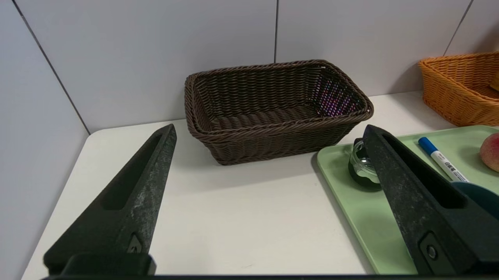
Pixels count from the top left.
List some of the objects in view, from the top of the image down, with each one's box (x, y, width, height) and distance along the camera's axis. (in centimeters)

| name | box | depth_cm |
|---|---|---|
| orange wicker basket | [419, 52, 80, 74] | 46.3 |
| dark brown wicker basket | [185, 60, 188, 105] | 54.3 |
| green tray | [317, 126, 182, 148] | 35.3 |
| red peach | [480, 133, 19, 39] | 40.2 |
| blue and white marker | [418, 137, 51, 45] | 39.1 |
| dark teal bowl | [451, 181, 48, 39] | 26.3 |

